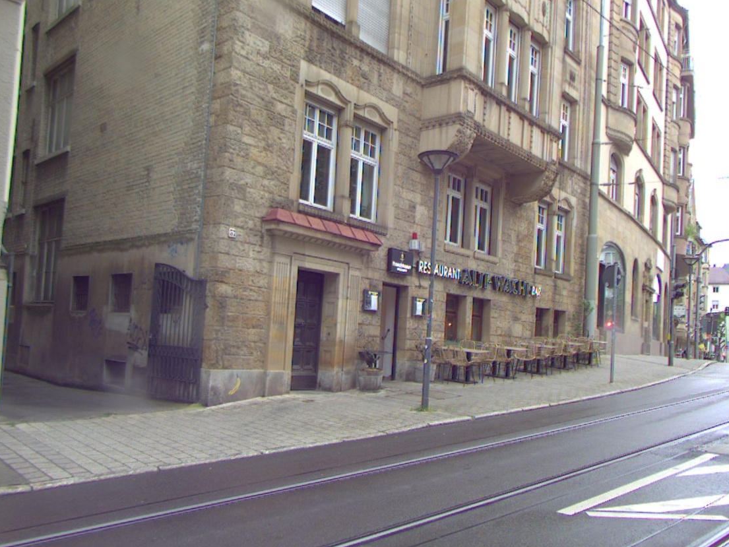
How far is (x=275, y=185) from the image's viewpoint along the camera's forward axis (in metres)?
11.7

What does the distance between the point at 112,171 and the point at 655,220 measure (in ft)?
97.5

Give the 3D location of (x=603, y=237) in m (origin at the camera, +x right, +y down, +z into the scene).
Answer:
(9.10, -1.32, 25.59)

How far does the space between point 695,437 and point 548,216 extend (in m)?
13.3

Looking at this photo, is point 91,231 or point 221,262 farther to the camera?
point 91,231

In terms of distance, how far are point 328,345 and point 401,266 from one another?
271 cm

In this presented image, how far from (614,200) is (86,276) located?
20.5m

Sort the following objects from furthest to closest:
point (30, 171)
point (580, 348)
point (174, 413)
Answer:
point (580, 348), point (30, 171), point (174, 413)

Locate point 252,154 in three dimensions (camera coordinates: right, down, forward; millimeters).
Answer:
(-1961, -1984, 11301)

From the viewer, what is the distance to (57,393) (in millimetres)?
11858

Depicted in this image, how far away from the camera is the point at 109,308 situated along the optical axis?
506 inches

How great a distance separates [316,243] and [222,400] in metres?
3.53

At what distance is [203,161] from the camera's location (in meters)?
10.9

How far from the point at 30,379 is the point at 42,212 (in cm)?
440

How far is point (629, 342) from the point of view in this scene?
29.0m

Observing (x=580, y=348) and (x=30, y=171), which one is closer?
(x=30, y=171)

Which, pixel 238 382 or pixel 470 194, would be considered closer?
pixel 238 382

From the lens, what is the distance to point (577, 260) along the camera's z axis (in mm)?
22873

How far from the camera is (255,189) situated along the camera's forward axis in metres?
11.3

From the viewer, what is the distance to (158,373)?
1125 centimetres

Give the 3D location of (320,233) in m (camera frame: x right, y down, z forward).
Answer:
(-0.83, -0.72, 12.24)

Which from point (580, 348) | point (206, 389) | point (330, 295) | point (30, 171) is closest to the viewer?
point (206, 389)

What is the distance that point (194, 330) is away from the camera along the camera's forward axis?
419 inches
